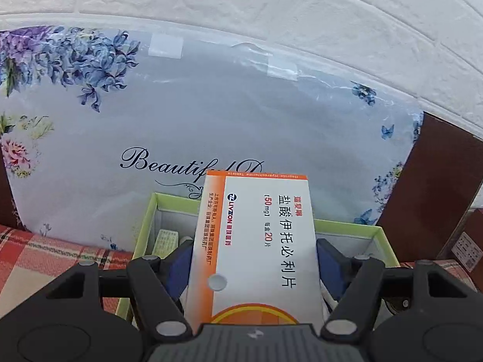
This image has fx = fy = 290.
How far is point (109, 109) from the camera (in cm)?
24.0
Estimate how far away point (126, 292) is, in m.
0.086
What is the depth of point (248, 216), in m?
0.149
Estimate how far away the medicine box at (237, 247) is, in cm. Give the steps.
Actual span ≈ 6.0 cm
Endpoints: (193, 248), (316, 247)
Span in pixels = sqrt((316 - 193)^2 + (248 - 247)^2) = 123 px
Depth = focal length * actual span / span in pixels = 290 * 6.0 / 123 = 14.1 cm
